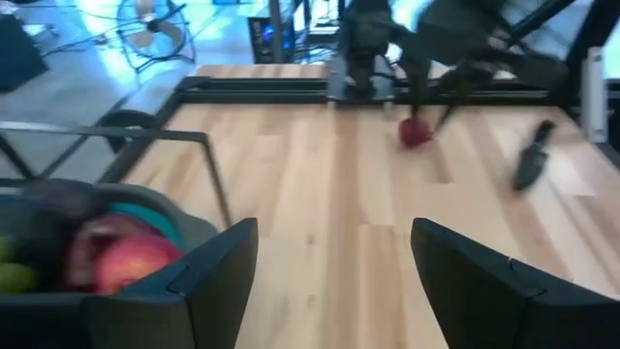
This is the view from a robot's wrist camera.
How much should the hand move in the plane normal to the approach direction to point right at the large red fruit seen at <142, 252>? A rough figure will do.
11 centimeters left / 4 centimeters down
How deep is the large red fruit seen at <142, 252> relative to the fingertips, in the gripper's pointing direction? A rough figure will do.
5 centimeters
